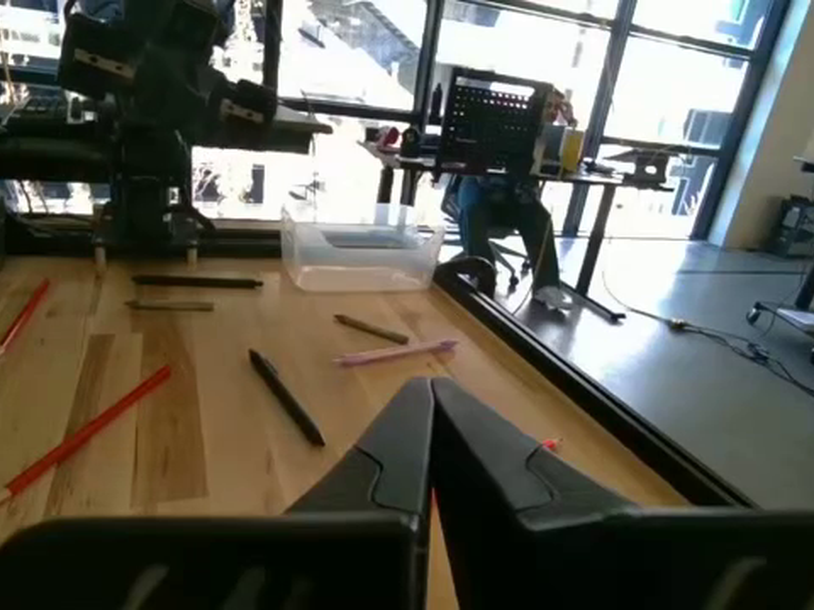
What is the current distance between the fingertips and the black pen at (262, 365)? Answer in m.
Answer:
0.386
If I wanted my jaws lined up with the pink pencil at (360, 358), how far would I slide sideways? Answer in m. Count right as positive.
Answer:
-0.032
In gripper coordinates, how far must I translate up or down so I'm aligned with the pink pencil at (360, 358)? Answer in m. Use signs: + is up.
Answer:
-0.172
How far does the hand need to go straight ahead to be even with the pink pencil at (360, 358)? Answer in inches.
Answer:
14.6
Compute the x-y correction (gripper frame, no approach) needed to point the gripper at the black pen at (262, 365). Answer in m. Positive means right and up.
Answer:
(-0.116, -0.160)
